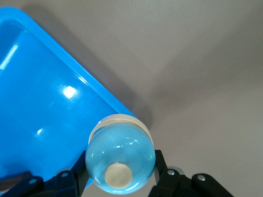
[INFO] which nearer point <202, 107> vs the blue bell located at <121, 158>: The blue bell located at <121, 158>
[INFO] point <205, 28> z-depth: 21.5cm
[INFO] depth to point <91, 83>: 21.6cm
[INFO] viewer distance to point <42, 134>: 27.9cm
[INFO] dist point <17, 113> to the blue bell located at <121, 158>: 24.8cm
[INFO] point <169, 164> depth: 27.9cm
